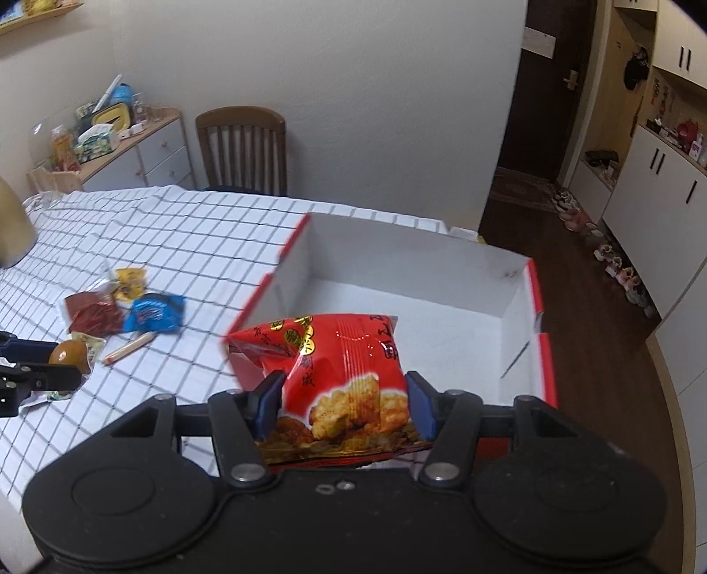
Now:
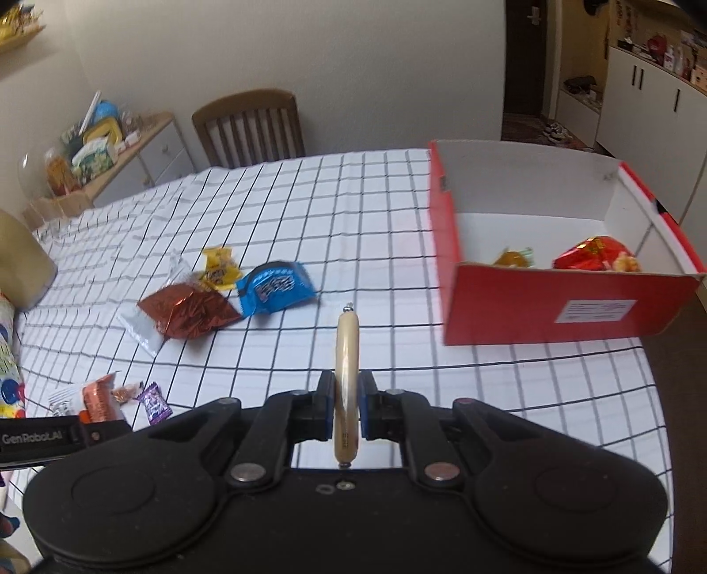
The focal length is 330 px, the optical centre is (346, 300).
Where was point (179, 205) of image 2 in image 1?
[136, 214]
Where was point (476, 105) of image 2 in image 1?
[467, 161]
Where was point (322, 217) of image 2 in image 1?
[223, 258]
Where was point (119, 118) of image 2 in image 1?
[131, 105]
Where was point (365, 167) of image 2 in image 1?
[287, 215]
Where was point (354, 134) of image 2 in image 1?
[340, 167]
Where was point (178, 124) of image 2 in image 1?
[184, 122]
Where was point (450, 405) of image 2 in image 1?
hidden
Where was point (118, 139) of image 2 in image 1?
[125, 125]
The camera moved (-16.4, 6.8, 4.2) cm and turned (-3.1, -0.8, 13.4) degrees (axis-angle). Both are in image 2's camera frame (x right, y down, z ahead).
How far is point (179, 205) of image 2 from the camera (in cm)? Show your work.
In image 1: (136, 214)
Lens distortion: too large to triangulate
Depth by eye ≈ 53.1 cm
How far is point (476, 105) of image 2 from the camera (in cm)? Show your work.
In image 1: (467, 161)
Lens distortion: too large to triangulate
Depth by eye ≈ 101.5 cm
